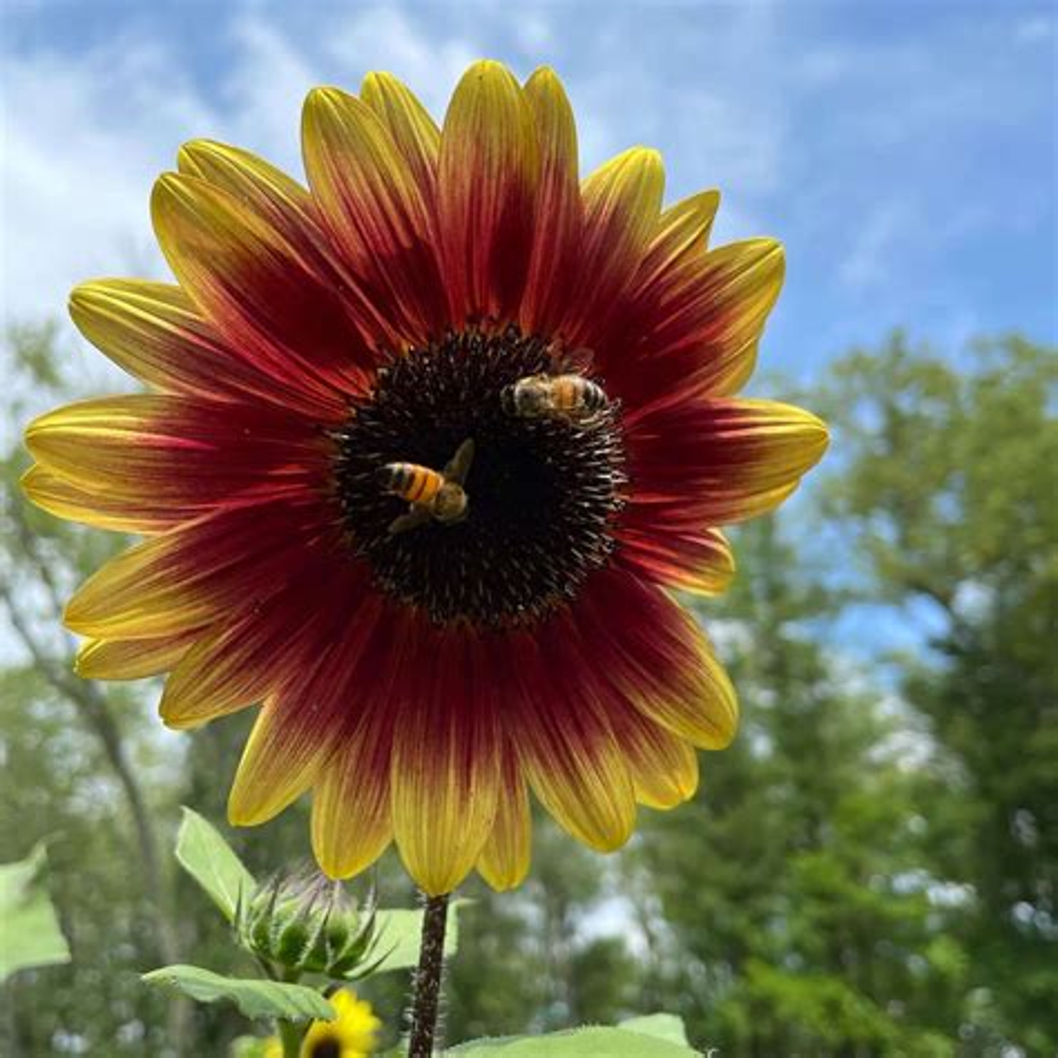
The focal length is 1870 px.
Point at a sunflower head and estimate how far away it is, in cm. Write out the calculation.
Position in the image: (427, 472)
Opposite edges: (400, 83), (447, 887)
Span in pixels = sqrt((447 - 400)^2 + (887 - 83)^2) = 805 px
Actual span: about 11.0 cm
Depth = focal length * actual span / span in pixels = 1870 * 11.0 / 805 = 25.6 cm
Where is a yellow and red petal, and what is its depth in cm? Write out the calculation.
Position in the image: (179, 454)
Opposite edges: (27, 445), (326, 460)
Span in pixels = sqrt((326 - 27)^2 + (460 - 445)^2) = 299 px
Actual span: about 3.9 cm
Depth = focal length * actual span / span in pixels = 1870 * 3.9 / 299 = 24.4 cm
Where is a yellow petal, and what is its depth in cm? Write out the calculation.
Position in the image: (552, 204)
Opposite edges: (550, 331), (554, 74)
Span in pixels = sqrt((554 - 550)^2 + (331 - 74)^2) = 257 px
Actual span: about 3.5 cm
Depth = focal length * actual span / span in pixels = 1870 * 3.5 / 257 = 25.5 cm
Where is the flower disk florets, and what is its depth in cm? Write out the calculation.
Position in the image: (503, 485)
Opposite edges: (411, 351), (550, 610)
Span in pixels = sqrt((550 - 411)^2 + (610 - 351)^2) = 294 px
Actual span: about 4.2 cm
Depth = focal length * actual span / span in pixels = 1870 * 4.2 / 294 = 26.7 cm
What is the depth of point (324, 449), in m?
0.265
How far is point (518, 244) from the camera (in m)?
0.256
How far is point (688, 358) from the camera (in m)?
0.257
